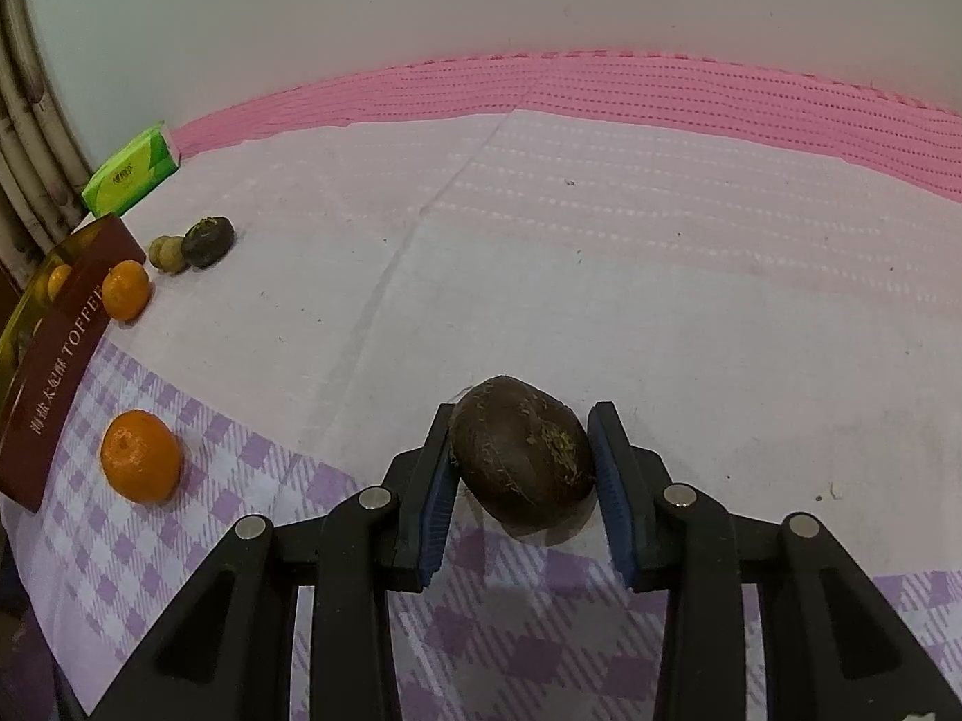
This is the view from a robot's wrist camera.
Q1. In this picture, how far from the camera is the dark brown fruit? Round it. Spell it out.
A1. Nine centimetres

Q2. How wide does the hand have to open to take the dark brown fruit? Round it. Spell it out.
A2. Three centimetres

